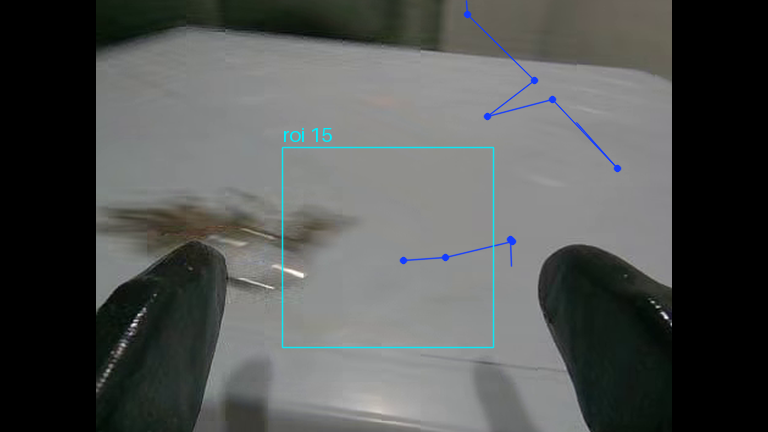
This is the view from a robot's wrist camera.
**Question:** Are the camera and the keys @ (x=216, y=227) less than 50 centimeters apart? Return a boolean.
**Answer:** True

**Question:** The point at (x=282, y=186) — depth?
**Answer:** Roughly 30.6 centimeters.

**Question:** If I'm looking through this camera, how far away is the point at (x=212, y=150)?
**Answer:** About 35.5 centimeters.

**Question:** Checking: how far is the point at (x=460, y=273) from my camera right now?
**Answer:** Looks like 23.5 centimeters.

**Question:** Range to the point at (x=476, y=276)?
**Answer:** That's 23.4 centimeters.

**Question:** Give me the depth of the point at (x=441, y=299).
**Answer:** It's 21.6 centimeters away.

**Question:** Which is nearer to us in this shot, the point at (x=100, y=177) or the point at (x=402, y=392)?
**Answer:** Going with the point at (x=402, y=392).

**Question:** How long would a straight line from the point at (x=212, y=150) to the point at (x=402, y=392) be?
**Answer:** About 25.2 centimeters.

